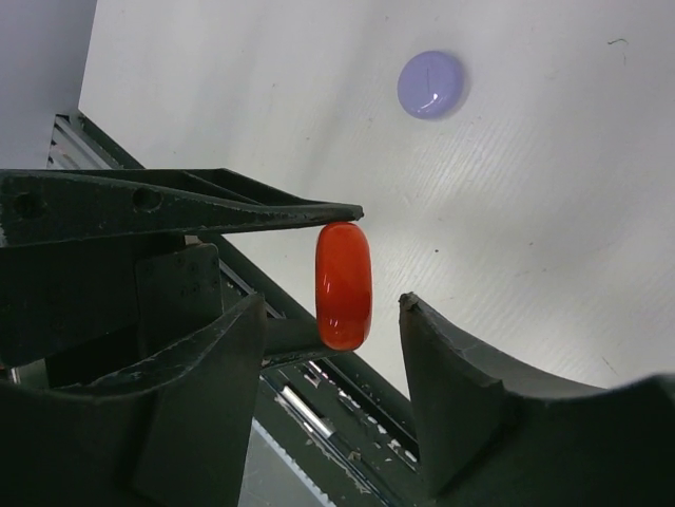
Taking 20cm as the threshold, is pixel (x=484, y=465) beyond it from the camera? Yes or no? No
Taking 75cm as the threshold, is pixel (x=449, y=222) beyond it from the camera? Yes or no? No
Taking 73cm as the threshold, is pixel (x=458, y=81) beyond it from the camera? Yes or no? No
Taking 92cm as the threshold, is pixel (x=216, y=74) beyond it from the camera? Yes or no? No
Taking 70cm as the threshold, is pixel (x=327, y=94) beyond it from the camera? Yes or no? No
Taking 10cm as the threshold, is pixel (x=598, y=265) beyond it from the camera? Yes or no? Yes
